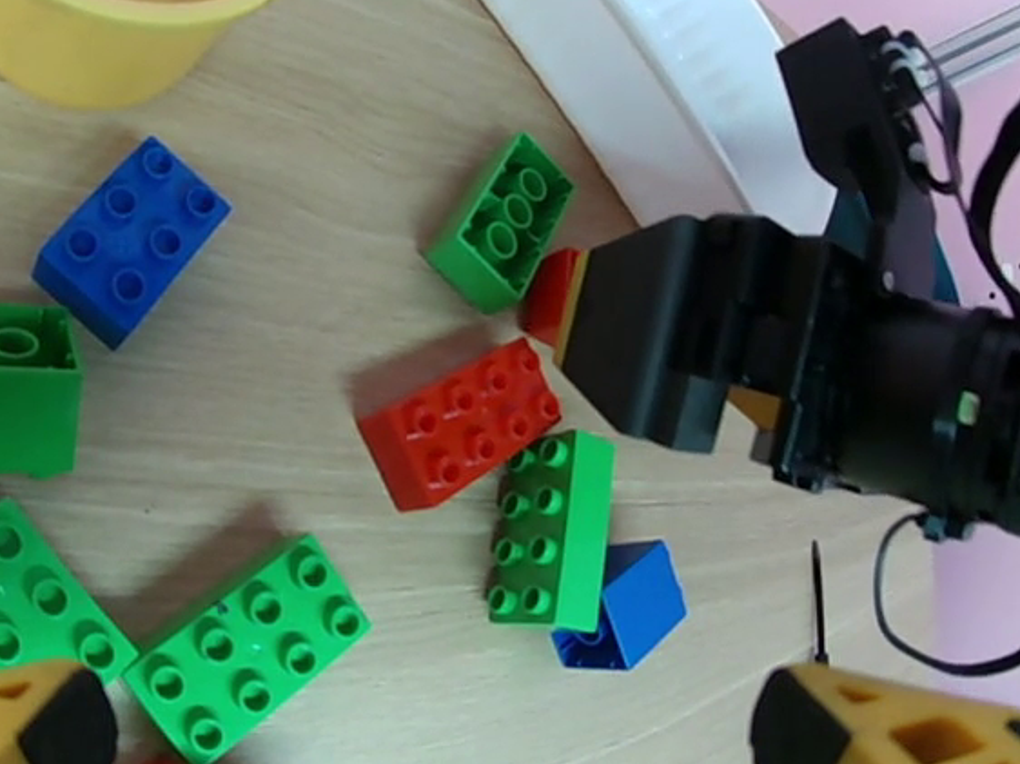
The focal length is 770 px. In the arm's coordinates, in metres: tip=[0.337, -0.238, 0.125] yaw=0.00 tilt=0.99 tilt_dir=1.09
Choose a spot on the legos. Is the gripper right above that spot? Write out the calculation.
Legos: at (249, 650)
Going straight down, the gripper lands at: (198, 662)
Error right in the image ≈ 0.013 m
Error up in the image ≈ 0.004 m
Image right, in the arm's axes = (cos(yaw), sin(yaw)) = (cos(0.00), sin(0.00)) = (1.000, 0.000)
Image up, in the arm's axes = (-sin(yaw), cos(yaw)) = (0.000, 1.000)
Move = error right × image right + error up × image up = 0.013 × (1.000, 0.000) + 0.004 × (0.000, 1.000) = (0.013, 0.004) m
Goal = tip + move = (0.337, -0.238) + (0.013, 0.004) = (0.350, -0.234) m
Distance to move = √(0.013² + 0.004²) = 0.014 m
Lined up (within 0.02 m)? 0.014 < 0.02, so yes
